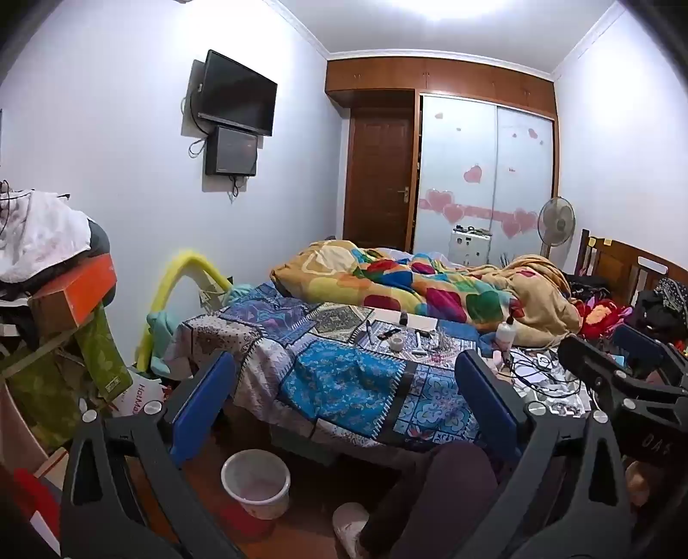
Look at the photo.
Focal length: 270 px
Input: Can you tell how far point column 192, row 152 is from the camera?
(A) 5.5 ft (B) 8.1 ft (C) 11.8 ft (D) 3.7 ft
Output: (D) 3.7 ft
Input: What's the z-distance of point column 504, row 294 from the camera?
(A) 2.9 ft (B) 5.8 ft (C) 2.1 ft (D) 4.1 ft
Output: (A) 2.9 ft
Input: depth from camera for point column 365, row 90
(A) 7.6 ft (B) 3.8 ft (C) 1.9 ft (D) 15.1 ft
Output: (A) 7.6 ft
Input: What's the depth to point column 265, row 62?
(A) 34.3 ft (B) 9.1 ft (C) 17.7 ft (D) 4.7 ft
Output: (D) 4.7 ft
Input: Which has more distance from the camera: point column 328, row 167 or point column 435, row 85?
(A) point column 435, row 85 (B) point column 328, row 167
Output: (B) point column 328, row 167
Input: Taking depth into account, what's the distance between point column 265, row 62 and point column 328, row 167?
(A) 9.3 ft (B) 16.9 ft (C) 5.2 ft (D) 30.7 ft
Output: (C) 5.2 ft
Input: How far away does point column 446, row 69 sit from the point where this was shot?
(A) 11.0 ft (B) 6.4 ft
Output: (B) 6.4 ft
